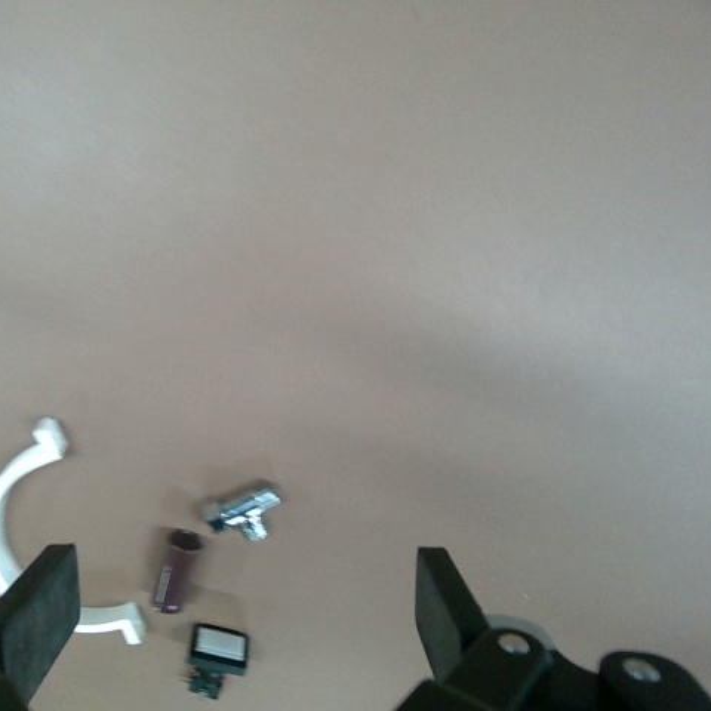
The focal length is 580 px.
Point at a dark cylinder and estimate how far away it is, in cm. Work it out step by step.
Location: (178, 571)
Edge pixels: (167, 612), (188, 530)
Apparent size = sqrt((188 - 167)**2 + (612 - 530)**2) = 85 px
True size ~ 6.6 cm
Depth = focal length * true size / apparent size = 580 * 6.6 / 85 = 45.0 cm
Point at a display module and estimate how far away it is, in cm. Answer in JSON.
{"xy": [219, 649], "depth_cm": 47.6}
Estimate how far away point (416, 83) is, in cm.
41.1
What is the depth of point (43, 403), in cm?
44.6
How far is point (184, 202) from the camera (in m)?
0.419
